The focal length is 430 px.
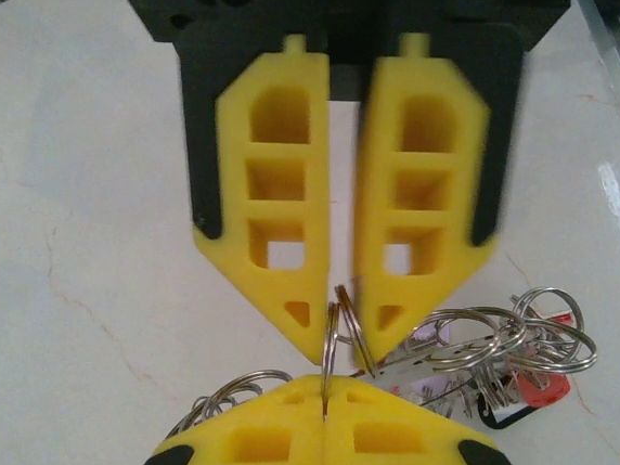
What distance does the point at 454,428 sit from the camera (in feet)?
0.216

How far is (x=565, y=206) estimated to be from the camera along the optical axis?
0.824ft

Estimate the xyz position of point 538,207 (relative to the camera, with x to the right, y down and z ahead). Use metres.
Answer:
(0.140, -0.015, 0.257)

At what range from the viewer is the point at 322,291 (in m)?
0.083

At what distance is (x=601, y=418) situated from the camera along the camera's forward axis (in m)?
0.209

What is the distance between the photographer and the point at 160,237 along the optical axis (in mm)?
362

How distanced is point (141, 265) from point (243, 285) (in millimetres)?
304

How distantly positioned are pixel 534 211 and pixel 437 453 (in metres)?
0.235

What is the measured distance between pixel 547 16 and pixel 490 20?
0.120 ft

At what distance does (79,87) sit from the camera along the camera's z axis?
1.604ft

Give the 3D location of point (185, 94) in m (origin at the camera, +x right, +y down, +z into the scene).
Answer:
(-0.022, -0.025, 0.077)

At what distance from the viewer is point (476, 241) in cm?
8.1

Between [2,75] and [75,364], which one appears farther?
[2,75]

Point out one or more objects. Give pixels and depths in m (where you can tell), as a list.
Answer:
- keys (491, 384)
- table (82, 252): 0.391 m
- keyring (354, 327)

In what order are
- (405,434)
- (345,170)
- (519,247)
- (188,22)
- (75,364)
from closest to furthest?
(405,434), (188,22), (519,247), (345,170), (75,364)

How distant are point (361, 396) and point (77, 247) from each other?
388mm

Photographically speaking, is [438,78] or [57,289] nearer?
[438,78]

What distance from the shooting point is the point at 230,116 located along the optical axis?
7.8cm
